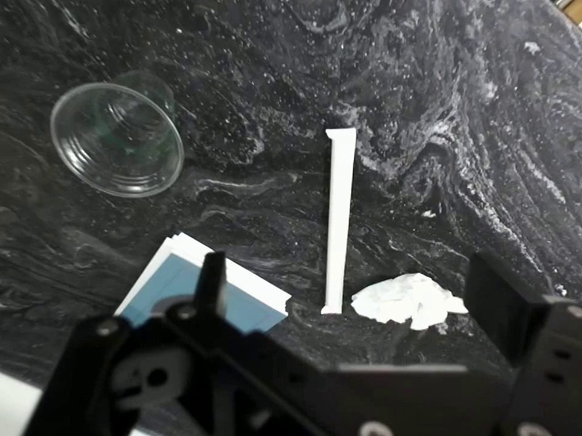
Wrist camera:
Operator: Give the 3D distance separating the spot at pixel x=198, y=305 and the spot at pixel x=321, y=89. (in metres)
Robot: Approximately 0.284 metres.
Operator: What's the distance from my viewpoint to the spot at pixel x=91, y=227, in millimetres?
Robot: Around 493 millimetres.
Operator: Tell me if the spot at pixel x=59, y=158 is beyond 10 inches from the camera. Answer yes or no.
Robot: Yes.
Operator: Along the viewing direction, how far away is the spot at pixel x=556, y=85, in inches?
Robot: Roughly 13.7 inches.
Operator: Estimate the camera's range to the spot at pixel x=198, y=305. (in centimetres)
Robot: 11.9 centimetres, roughly.
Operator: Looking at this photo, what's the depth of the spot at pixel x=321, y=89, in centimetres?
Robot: I'd estimate 36.7 centimetres.
